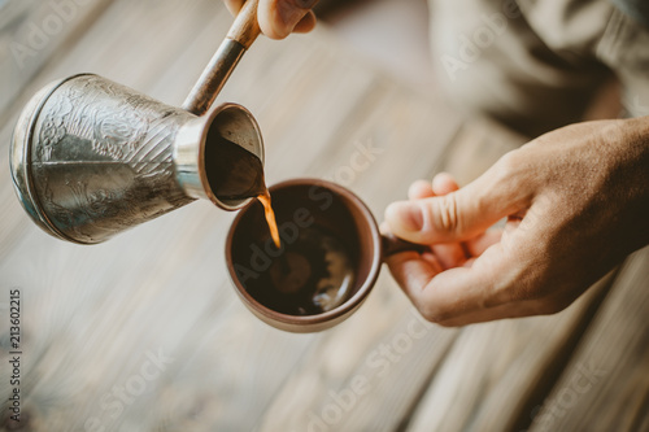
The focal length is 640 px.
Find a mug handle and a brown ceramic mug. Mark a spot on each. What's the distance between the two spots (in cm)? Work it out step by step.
Mug handle: pixel (399, 245), depth ≈ 31.4 cm
Brown ceramic mug: pixel (293, 228), depth ≈ 34.9 cm
Difference in the image plane ≈ 5.4 cm
Depth difference = 34.9 − 31.4 = 3.5 cm
Distance = √(difference in the image plane² + depth difference²) = √(5.4² + 3.5²) = 6.4 cm
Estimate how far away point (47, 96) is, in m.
0.245
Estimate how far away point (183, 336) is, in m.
0.336
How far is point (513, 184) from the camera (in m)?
0.293
